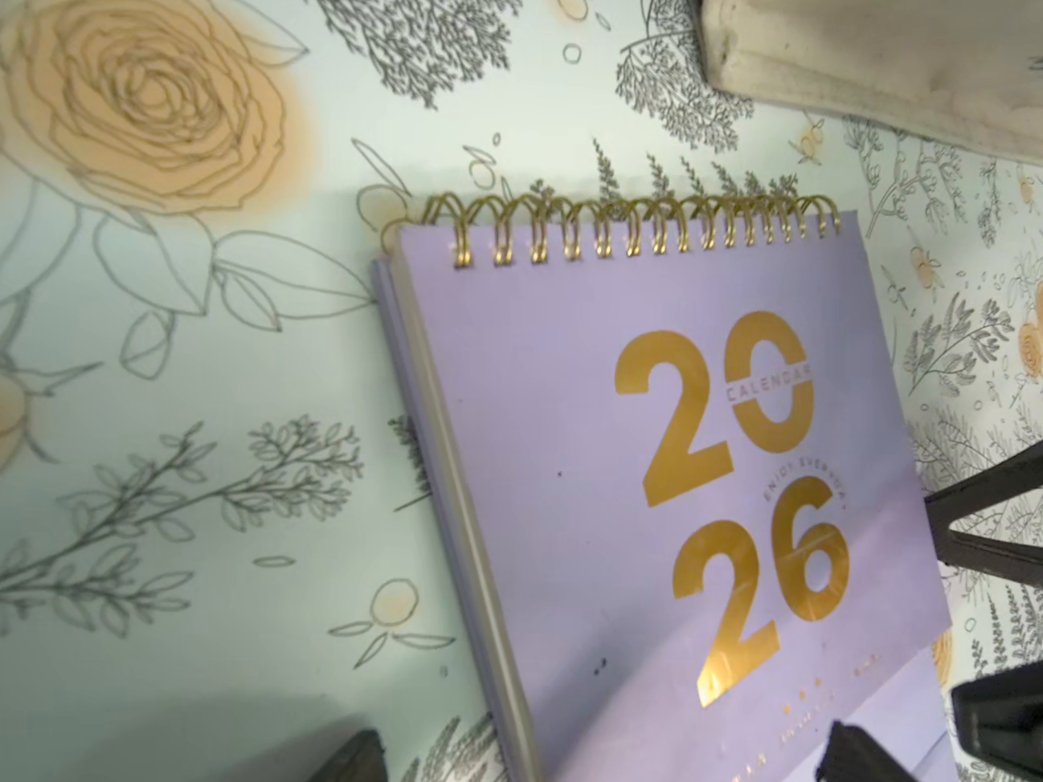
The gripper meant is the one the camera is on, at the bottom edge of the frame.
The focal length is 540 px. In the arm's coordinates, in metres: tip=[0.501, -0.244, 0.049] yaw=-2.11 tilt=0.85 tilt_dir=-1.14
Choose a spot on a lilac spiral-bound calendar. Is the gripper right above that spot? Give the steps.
Lilac spiral-bound calendar: at (654, 405)
Going straight down, the gripper lands at: (556, 727)
Error right in the picture ≈ 0.022 m
Error up in the picture ≈ 0.064 m
Picture right, in the arm's axes = (cos(yaw), sin(yaw)) = (cos(-2.11), sin(-2.11)) = (-0.513, -0.858)
Picture up, in the arm's axes = (-sin(yaw), cos(yaw)) = (0.858, -0.513)
Move = error right × picture right + error up × picture up = 0.022 × (-0.513, -0.858) + 0.064 × (0.858, -0.513) = (0.044, -0.052) m
Goal = tip + move = (0.501, -0.244) + (0.044, -0.052) = (0.545, -0.296) m
Distance to move = √(0.044² + (-0.052)²) = 0.068 m
Lined up (within 0.02 m)? 0.068 ≥ 0.02, so no
